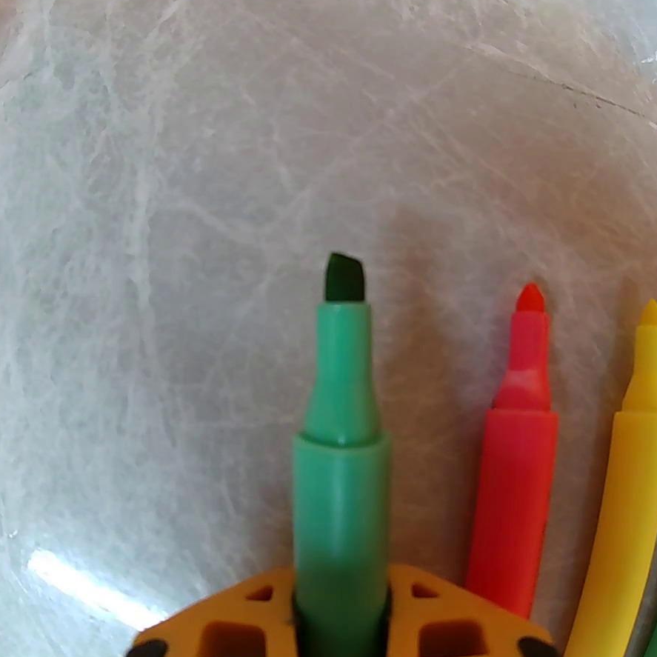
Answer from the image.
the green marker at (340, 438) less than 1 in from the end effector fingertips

no

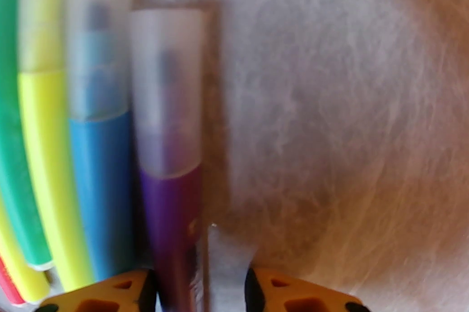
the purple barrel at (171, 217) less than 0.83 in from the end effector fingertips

no

